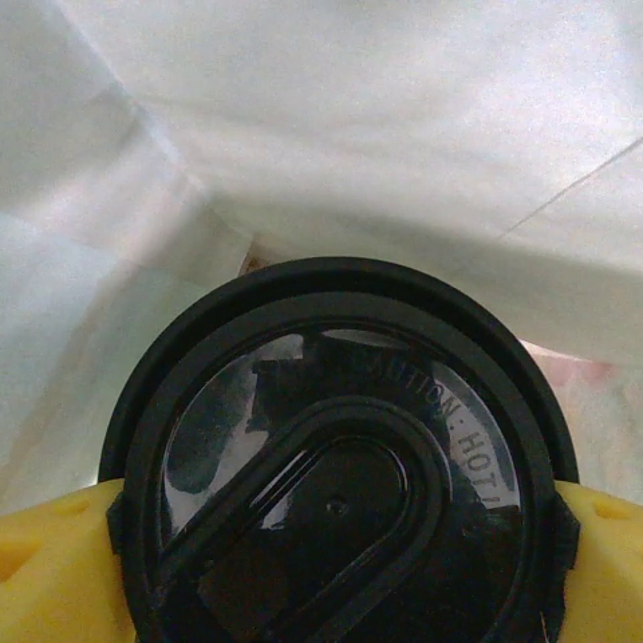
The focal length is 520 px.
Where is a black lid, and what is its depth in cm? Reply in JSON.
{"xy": [339, 445], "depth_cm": 8.8}
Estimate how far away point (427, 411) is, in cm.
8.9
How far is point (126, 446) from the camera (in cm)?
9.2
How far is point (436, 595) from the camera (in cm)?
8.4
